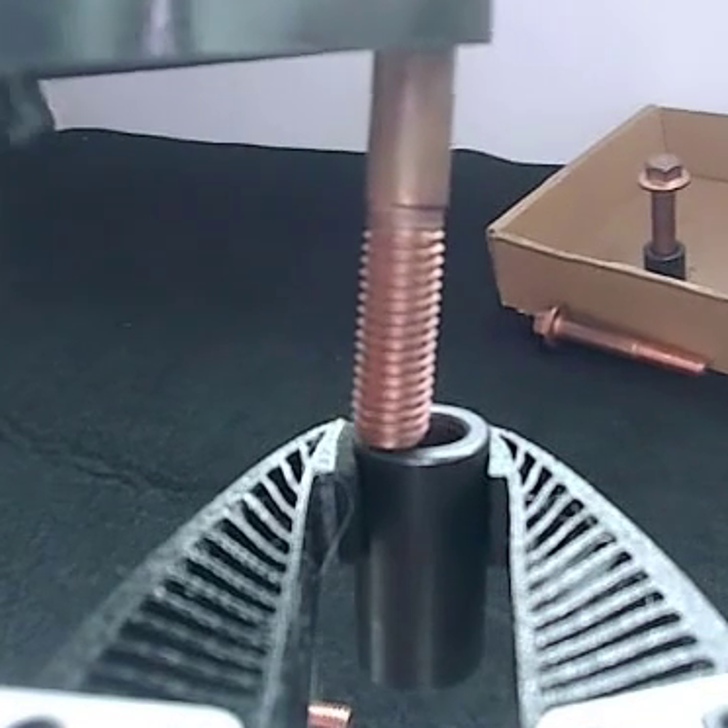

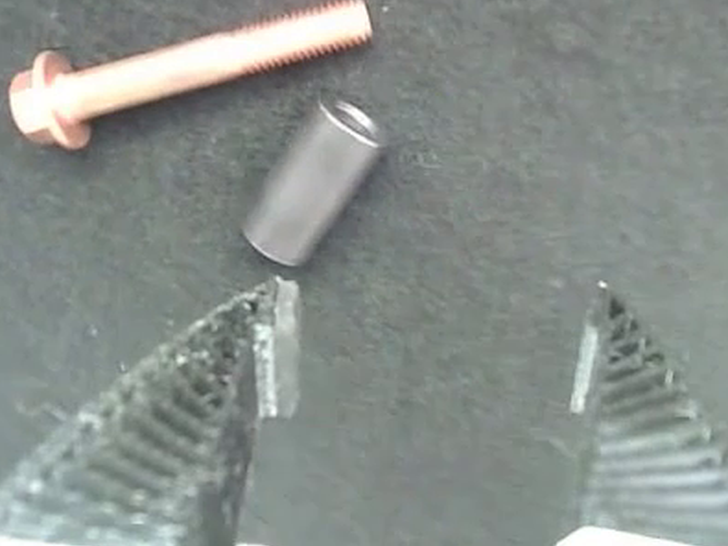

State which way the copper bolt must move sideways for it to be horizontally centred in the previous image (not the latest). left
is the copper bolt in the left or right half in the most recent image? left
